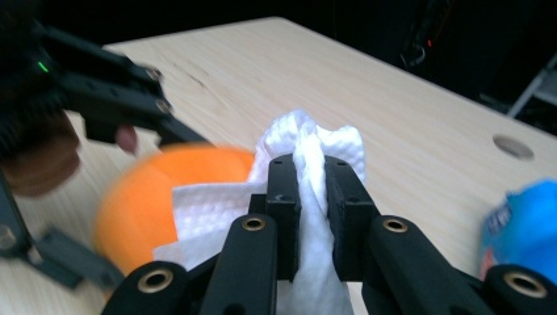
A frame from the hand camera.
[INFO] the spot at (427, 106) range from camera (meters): 0.437
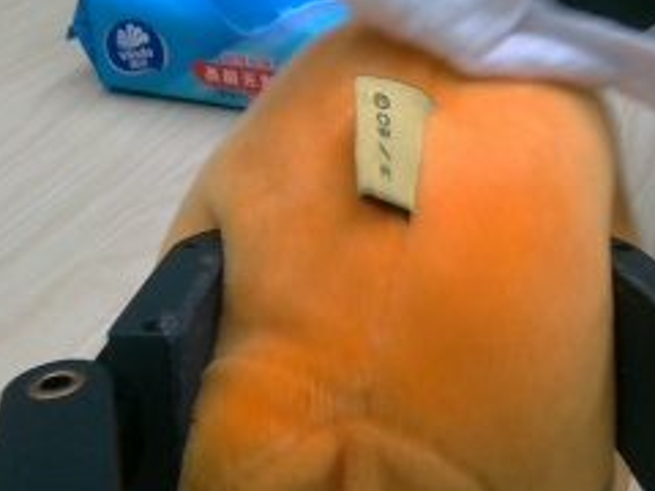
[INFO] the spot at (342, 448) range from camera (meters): 0.070
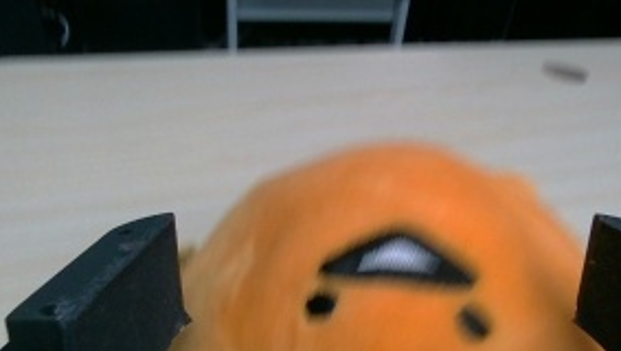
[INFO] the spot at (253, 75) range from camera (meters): 0.432
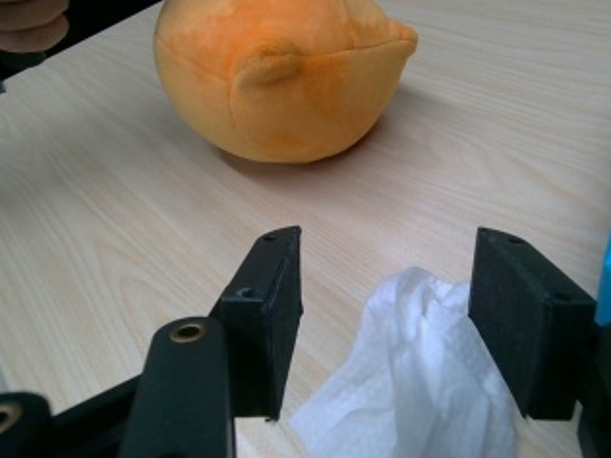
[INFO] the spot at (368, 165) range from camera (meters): 0.248
